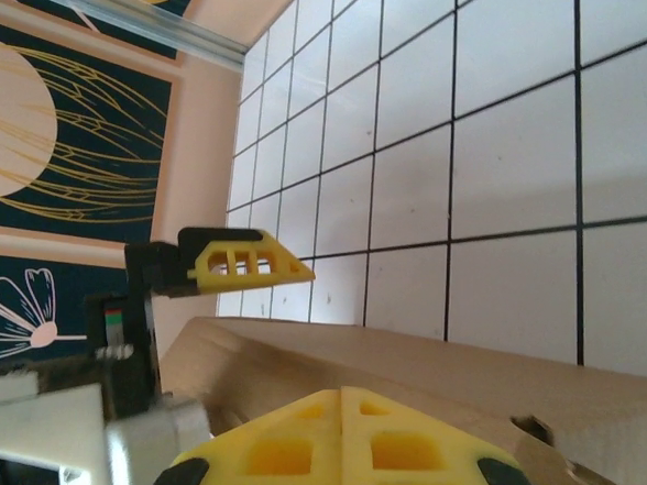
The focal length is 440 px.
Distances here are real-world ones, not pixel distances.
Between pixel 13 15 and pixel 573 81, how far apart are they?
2.626ft

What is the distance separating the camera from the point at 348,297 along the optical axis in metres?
0.44

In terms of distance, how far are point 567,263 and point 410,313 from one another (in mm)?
135

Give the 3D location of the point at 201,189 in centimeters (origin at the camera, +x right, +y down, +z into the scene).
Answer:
(-22.4, -9.7, 80.7)

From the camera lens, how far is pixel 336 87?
0.52 meters

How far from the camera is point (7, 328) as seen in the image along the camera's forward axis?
0.64 m

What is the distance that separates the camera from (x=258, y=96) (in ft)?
2.39

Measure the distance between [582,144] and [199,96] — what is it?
0.72m

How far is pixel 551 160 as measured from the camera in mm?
275

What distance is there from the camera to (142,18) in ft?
2.52

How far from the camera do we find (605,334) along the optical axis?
23.3 cm

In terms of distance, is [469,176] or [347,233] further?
[347,233]

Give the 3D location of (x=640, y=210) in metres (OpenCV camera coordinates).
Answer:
(0.170, -0.017, 0.228)

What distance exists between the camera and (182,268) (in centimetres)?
18.1

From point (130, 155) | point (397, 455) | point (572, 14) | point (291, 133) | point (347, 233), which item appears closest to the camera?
point (397, 455)

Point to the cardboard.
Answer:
(420,370)

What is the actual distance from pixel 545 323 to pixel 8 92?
2.604 ft

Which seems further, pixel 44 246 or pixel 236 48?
pixel 236 48
